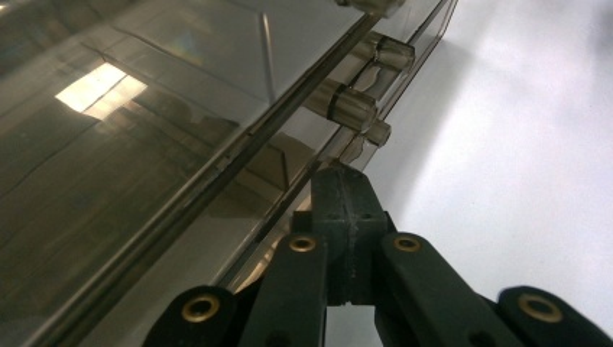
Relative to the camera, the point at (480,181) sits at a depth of 13.5 cm.
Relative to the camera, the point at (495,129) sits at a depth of 15.0 cm.
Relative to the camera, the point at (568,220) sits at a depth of 12.7 cm.
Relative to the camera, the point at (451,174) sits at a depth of 13.6 cm.
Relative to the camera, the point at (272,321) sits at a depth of 4.7 cm.
